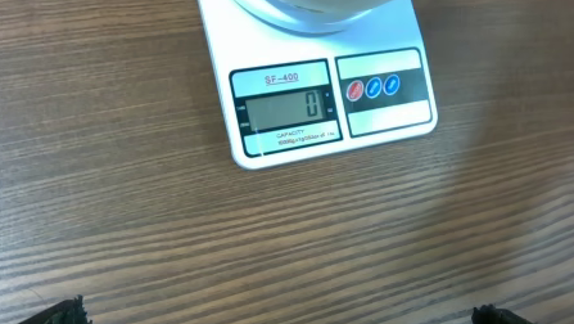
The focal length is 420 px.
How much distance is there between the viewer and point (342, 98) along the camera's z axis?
0.921 ft

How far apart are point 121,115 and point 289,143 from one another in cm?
10.6

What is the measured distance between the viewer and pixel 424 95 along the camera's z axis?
29.9cm

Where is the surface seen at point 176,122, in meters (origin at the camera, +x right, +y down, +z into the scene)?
(-0.070, -0.025, 0.268)

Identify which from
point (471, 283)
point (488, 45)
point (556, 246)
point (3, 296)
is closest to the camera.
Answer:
point (3, 296)

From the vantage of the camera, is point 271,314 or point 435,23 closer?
point 271,314

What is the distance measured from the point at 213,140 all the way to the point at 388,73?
5.08 inches

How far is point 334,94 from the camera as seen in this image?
27.9 cm

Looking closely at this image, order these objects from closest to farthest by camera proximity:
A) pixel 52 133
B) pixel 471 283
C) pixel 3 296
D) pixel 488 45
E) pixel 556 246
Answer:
pixel 3 296 < pixel 52 133 < pixel 471 283 < pixel 556 246 < pixel 488 45

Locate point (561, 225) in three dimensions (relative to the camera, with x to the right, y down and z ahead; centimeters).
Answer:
(22.3, 5.2, 33.0)

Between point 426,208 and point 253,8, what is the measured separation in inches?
7.19

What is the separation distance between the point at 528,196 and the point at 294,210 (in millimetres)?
194

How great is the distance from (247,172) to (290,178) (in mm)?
30

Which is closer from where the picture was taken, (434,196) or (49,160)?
(49,160)

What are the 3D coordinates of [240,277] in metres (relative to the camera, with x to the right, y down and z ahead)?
(-0.029, 0.072, 0.259)

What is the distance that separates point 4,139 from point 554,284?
1.299ft

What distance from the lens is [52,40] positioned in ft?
0.849

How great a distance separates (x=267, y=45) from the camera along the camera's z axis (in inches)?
10.58

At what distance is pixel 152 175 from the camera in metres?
0.258

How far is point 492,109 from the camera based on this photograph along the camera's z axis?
334 mm

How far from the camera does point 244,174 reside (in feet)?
0.894

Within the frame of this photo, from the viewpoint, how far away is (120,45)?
269 millimetres
